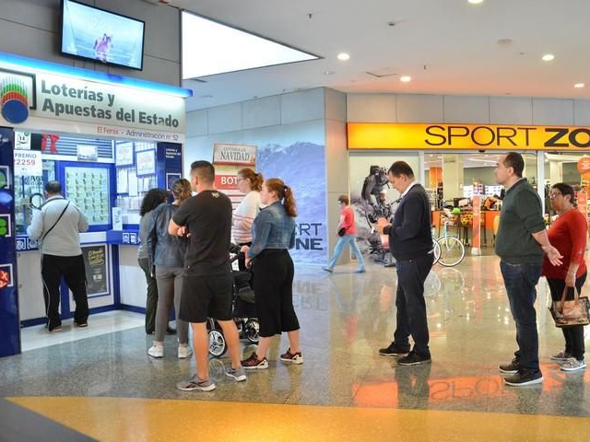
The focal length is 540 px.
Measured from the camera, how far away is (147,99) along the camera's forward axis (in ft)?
18.7

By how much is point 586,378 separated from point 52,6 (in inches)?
218

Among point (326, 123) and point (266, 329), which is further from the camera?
point (326, 123)

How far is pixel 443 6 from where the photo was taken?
6.61 meters

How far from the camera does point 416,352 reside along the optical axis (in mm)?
4290

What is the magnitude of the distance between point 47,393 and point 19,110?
243cm

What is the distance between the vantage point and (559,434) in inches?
117

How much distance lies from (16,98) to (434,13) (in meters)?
4.99

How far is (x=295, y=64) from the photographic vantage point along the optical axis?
904 centimetres

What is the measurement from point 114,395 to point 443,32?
6.44 metres

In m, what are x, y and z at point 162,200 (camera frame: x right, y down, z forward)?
(-1.21, -0.19, 4.93)

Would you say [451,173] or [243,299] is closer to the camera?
[243,299]

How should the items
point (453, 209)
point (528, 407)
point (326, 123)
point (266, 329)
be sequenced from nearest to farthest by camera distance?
point (528, 407) → point (266, 329) → point (326, 123) → point (453, 209)

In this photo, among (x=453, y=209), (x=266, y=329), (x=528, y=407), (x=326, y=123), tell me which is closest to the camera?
(x=528, y=407)

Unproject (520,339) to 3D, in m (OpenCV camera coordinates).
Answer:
(1.57, 0.83, 3.73)

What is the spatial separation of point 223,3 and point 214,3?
4.2 inches

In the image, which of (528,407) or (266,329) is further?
(266,329)

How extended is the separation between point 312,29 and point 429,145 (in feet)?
17.5

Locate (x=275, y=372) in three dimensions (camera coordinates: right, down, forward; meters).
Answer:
(-0.15, 1.17, 4.14)

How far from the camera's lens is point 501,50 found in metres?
8.52

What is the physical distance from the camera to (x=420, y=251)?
413 cm

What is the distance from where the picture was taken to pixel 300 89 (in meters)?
11.1

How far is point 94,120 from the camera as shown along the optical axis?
5236 millimetres
